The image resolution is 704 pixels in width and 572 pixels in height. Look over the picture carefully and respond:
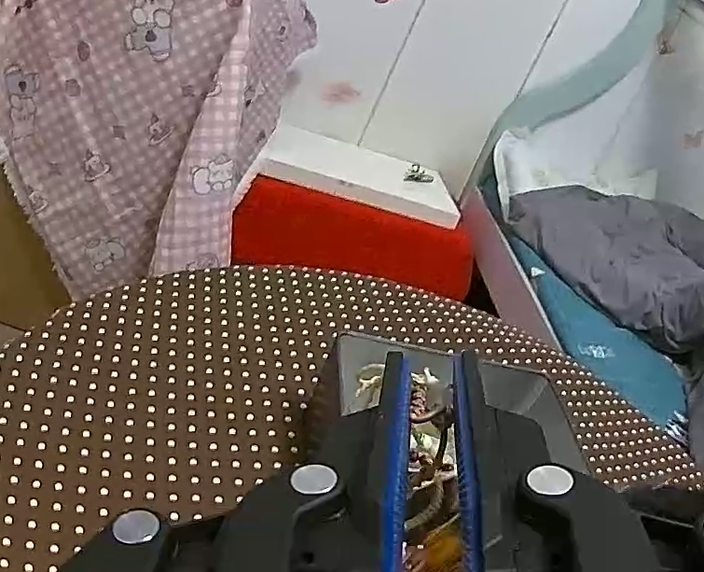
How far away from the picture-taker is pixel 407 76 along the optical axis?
1615 millimetres

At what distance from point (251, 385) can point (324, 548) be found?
0.954 feet

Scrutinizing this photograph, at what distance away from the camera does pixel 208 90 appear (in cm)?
87.7

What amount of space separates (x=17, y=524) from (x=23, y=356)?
4.34 inches

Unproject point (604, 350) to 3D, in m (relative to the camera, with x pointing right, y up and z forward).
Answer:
(0.524, -0.144, 1.127)

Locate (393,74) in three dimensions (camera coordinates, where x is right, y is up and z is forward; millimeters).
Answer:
(115, 617, 1609)

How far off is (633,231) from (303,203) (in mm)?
893

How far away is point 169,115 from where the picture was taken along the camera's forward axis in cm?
89.3

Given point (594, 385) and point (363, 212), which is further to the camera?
point (363, 212)

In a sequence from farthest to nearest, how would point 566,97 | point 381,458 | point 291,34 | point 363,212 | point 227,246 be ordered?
point 566,97, point 363,212, point 291,34, point 227,246, point 381,458

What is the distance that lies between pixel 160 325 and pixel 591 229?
1.306 m

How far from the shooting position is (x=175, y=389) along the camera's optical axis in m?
0.331

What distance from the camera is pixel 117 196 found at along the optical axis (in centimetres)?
95.3

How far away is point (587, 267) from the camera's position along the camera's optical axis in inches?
52.04

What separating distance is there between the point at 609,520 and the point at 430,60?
1.682 meters

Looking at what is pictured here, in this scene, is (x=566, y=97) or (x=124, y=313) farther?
(x=566, y=97)

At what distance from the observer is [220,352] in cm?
37.2

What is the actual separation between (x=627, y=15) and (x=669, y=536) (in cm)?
186.0

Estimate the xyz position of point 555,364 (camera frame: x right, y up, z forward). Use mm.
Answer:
(176, -71, 483)

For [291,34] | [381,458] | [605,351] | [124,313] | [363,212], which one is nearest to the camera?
[381,458]

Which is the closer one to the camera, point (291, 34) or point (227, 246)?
point (227, 246)

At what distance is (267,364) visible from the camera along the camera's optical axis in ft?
1.239

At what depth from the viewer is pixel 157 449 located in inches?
11.51
